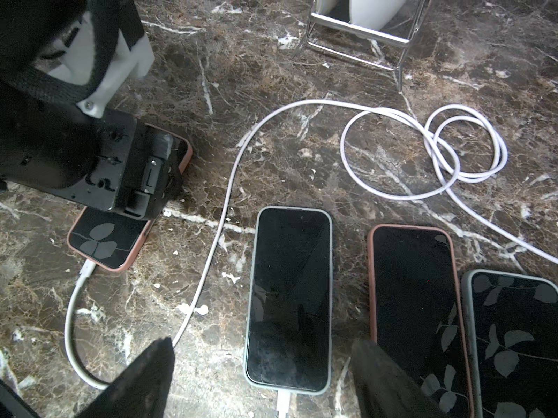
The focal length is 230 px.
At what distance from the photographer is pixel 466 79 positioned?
0.304m

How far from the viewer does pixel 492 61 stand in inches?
12.34

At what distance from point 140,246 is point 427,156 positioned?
1.037ft

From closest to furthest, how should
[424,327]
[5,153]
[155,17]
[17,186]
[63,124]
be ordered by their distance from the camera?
[5,153] < [63,124] < [424,327] < [17,186] < [155,17]

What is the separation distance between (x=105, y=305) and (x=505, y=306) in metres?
0.363

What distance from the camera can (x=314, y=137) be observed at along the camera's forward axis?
27.4 centimetres

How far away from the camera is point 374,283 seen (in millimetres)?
220

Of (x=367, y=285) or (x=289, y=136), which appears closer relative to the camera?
(x=367, y=285)

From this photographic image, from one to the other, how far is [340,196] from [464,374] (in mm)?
170

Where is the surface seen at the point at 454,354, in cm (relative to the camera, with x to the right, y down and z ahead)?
(14.4, 11.3, 20.6)

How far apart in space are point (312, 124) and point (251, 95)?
82 mm

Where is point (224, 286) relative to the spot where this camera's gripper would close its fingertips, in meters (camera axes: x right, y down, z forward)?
(-0.045, 0.018, 0.128)

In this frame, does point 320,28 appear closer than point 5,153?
No

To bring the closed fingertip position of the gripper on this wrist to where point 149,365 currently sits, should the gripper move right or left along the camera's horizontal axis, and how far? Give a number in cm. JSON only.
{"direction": "left", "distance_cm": 3.5}

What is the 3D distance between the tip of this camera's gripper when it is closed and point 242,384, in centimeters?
14.1

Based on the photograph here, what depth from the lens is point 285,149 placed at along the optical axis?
0.268m

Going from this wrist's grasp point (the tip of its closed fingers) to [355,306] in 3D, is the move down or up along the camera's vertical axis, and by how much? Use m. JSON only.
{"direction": "down", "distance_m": 0.032}

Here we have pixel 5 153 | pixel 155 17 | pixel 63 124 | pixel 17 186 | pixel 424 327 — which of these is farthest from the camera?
pixel 155 17

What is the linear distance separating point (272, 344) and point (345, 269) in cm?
9.4

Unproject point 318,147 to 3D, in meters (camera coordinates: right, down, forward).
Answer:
(0.043, -0.064, 0.270)

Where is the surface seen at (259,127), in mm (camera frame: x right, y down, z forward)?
(-24, -87, 271)

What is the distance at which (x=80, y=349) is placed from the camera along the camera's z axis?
198mm

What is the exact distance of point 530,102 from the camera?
0.297 meters

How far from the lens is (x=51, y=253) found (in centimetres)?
22.2

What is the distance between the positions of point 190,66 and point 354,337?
1.132 feet

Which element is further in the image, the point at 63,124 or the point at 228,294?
the point at 228,294

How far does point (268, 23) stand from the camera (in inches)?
12.75
